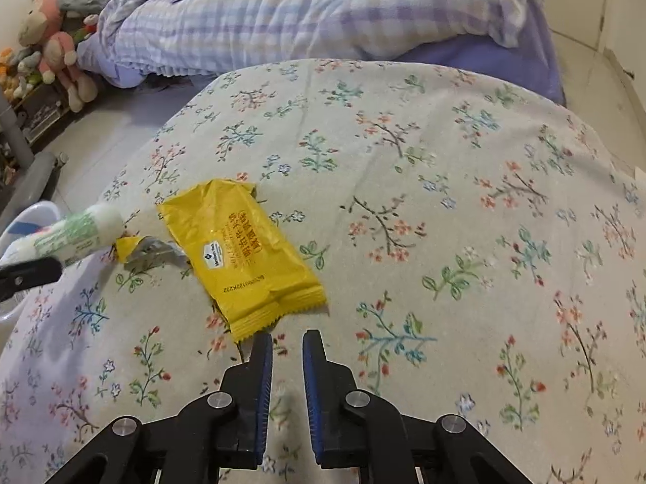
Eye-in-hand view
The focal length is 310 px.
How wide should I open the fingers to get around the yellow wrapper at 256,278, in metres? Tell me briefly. A gripper closing on the yellow wrapper at 256,278 needs an opening of about 0.058 metres.
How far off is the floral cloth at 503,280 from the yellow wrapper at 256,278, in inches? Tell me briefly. Between the yellow wrapper at 256,278 and the floral cloth at 503,280, the distance is 5.8 inches.
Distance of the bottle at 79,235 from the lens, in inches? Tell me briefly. From the viewpoint of this photo, the bottle at 79,235 is 7.5 inches away.
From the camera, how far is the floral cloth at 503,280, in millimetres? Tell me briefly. The floral cloth at 503,280 lies at roughly 154 millimetres from the camera.
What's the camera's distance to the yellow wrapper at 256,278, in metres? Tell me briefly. Seen from the camera, the yellow wrapper at 256,278 lies at a depth of 0.178 metres.
